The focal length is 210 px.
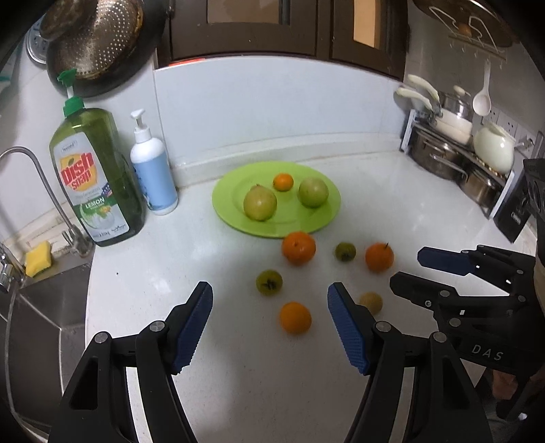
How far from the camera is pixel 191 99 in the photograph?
304 millimetres

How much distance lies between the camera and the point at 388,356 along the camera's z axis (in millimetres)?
55

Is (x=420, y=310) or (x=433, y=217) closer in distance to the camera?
(x=420, y=310)

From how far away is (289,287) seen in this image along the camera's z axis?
24.5cm

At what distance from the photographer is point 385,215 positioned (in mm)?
346

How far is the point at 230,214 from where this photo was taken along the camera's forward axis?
314 millimetres

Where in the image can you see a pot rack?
[466,153]

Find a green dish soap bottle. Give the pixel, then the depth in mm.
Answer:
(95, 177), 206 mm

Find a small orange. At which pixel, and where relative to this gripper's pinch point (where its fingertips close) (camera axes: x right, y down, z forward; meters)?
(283, 181), offset (0.024, -0.123, 0.232)

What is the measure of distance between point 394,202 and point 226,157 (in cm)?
36.2

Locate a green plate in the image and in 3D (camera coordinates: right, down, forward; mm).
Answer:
(327,211), at (91, -31, 323)

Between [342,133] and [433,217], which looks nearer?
[433,217]

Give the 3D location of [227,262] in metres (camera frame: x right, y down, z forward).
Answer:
(-0.056, 0.041, 0.271)

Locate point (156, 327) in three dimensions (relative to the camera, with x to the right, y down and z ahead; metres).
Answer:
(-0.046, 0.039, 0.070)

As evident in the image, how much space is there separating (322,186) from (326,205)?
0.110 feet

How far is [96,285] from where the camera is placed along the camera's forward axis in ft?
0.749

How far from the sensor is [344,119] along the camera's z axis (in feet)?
1.522

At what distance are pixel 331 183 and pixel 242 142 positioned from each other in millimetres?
201

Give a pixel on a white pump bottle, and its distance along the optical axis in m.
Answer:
(153, 170), 0.276 m

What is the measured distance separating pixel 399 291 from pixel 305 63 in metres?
0.443

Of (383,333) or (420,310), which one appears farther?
(420,310)

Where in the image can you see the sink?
(41,307)

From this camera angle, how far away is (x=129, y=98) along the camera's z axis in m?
0.247
